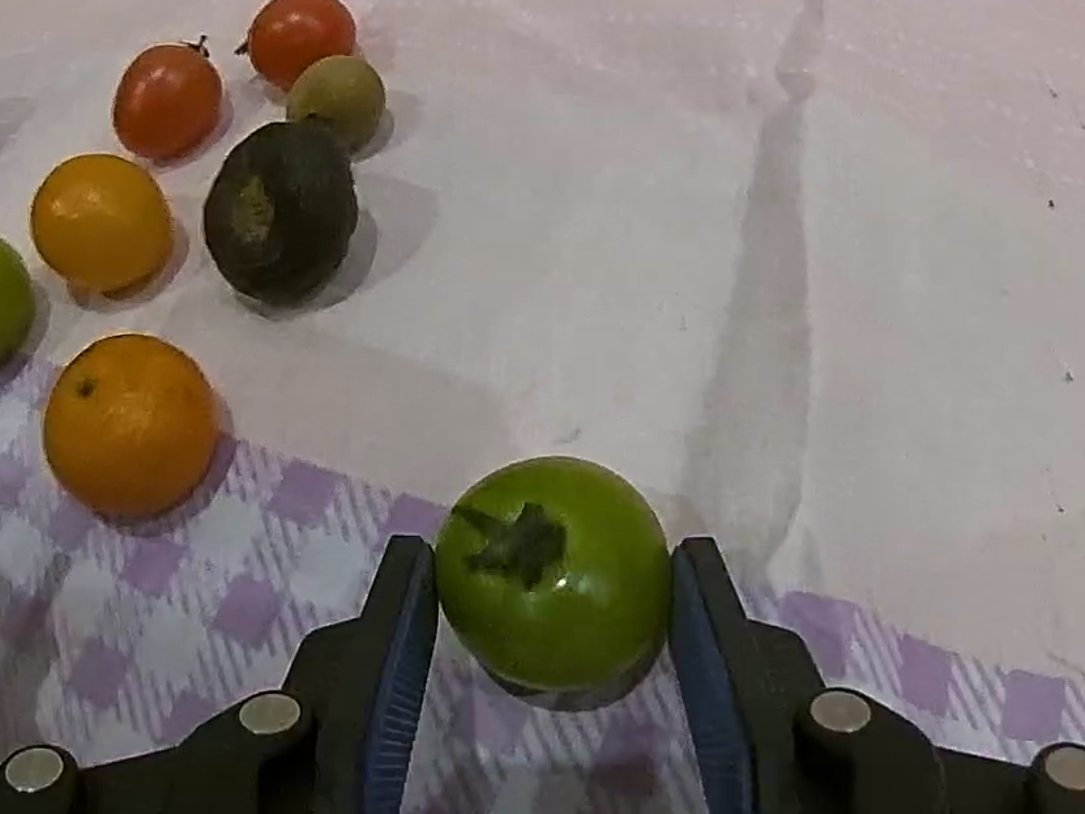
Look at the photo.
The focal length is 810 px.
- Would a coin placed midway between the dark fruit located at (x=278, y=212) and the green tomato located at (x=554, y=553) be on the left of the green tomato located at (x=554, y=553) in the photo?
(A) no
(B) yes
- B
- To get the dark fruit located at (x=278, y=212) sliding away from the green tomato located at (x=554, y=553), which side of it do I hit, right or left, camera view?
(A) left
(B) right
- B
- Suppose the lens is sharp at the distance of the dark fruit located at (x=278, y=212). Is the green tomato located at (x=554, y=553) blurry from being behind the focus or in front of the focus?
(A) in front of the focus
(B) behind the focus
- A
